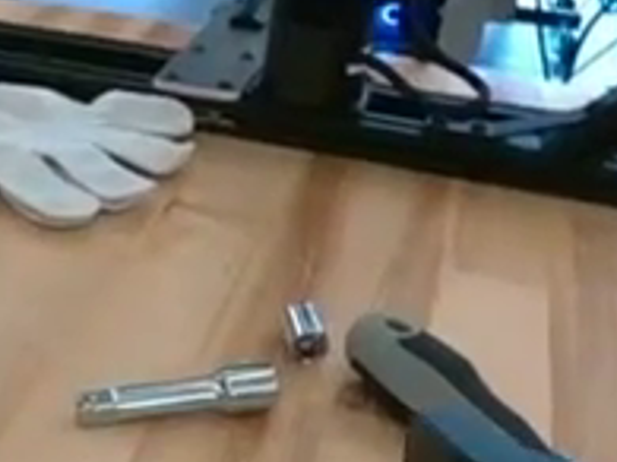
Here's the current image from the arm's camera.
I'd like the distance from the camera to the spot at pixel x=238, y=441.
35.5 cm
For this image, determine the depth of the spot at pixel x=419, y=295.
46.3 cm
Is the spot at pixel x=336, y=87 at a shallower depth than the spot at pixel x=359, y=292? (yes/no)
no
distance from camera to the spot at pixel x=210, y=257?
46.4 cm
